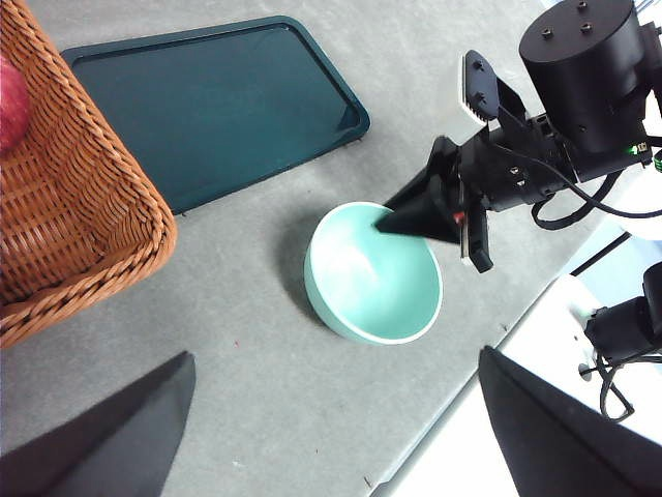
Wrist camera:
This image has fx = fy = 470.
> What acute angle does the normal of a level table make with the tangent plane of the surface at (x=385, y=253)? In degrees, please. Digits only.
16
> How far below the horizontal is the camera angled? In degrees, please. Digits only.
53
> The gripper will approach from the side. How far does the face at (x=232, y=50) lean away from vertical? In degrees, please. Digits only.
89
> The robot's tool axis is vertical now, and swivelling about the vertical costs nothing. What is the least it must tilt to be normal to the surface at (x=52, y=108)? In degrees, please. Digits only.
65
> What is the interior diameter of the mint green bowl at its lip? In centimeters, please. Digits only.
11.3
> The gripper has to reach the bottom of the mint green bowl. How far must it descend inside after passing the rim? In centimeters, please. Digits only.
5.3
